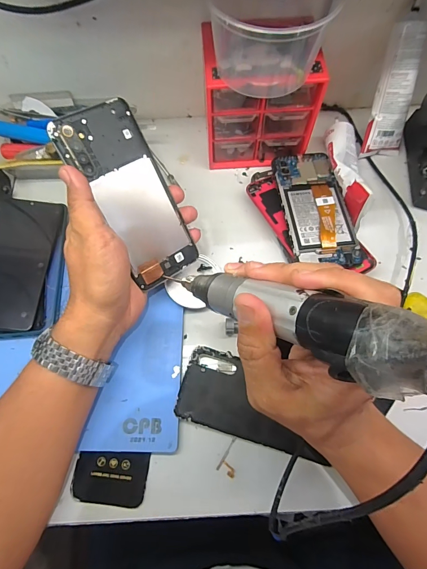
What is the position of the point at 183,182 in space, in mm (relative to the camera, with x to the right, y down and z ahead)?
(-40, -133, 424)

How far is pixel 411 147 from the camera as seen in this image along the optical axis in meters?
0.42

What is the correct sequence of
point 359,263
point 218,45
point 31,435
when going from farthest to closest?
point 359,263, point 218,45, point 31,435

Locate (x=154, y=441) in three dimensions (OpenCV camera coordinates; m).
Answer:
(-0.055, 0.147, 0.304)

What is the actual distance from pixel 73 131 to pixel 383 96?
35.5cm

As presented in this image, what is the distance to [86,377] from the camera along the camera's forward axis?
0.27m

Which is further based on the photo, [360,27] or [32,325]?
[360,27]

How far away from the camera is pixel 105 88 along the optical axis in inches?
16.77

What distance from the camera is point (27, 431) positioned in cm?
24.7

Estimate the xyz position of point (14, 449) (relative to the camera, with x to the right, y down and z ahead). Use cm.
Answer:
(-14.9, 12.4, 24.3)

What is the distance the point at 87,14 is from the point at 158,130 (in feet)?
0.47

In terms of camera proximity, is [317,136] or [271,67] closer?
[271,67]

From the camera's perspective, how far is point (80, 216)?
25.3 centimetres

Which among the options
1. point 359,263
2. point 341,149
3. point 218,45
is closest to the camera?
point 218,45

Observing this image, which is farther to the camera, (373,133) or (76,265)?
(373,133)

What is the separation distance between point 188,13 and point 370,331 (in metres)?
0.38

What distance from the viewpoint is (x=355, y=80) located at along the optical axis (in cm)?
43.2

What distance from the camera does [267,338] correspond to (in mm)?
184

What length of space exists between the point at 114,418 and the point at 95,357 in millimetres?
78

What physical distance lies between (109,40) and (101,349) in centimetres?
35.5

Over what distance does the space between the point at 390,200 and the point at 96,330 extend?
0.38 meters

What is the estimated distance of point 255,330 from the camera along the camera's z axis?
0.18 meters

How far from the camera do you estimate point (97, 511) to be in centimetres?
29.0
